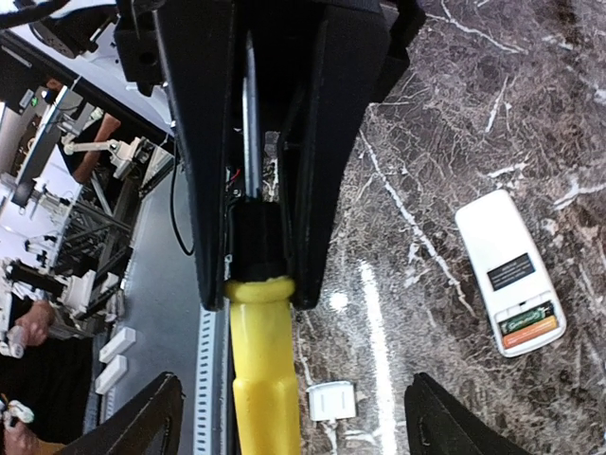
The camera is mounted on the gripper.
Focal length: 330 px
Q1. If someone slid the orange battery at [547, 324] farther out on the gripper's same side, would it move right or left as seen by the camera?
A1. Right

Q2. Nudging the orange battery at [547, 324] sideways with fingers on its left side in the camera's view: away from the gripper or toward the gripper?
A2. Away from the gripper

